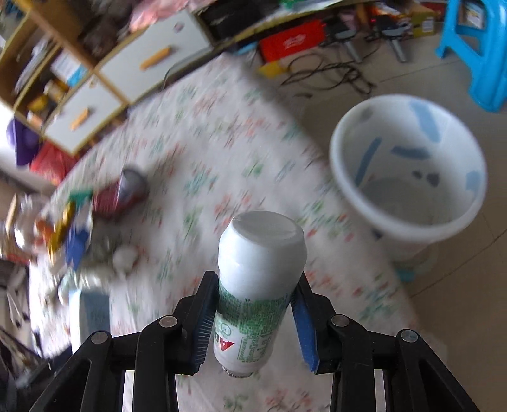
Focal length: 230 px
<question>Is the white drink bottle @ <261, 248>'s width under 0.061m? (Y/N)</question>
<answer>Y</answer>
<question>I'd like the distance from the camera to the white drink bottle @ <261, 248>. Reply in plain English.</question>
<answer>In camera coordinates, the white drink bottle @ <261, 248> has a depth of 8.7cm.</answer>
